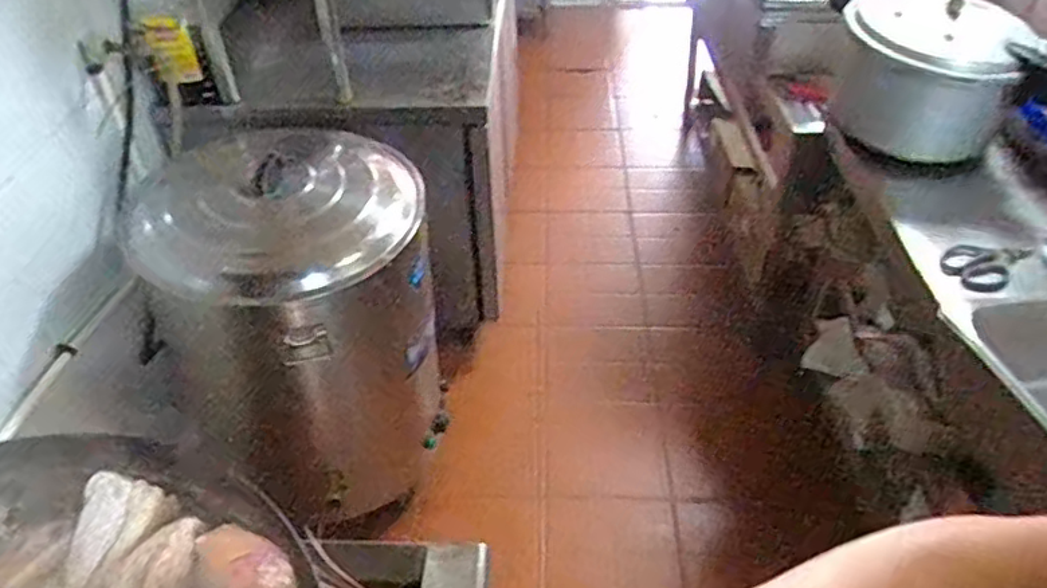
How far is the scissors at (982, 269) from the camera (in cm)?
122.8
